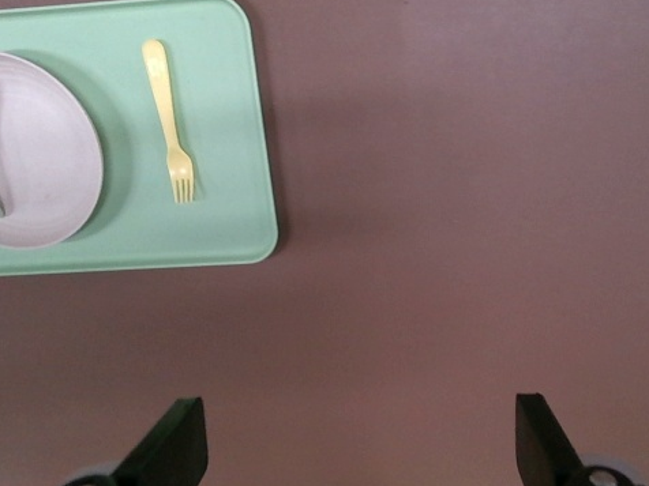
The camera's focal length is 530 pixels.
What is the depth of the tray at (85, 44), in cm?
53.8
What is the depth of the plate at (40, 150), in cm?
55.3
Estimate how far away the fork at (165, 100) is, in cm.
51.1
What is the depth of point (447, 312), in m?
0.564
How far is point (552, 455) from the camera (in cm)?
11.5
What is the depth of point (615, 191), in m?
0.518
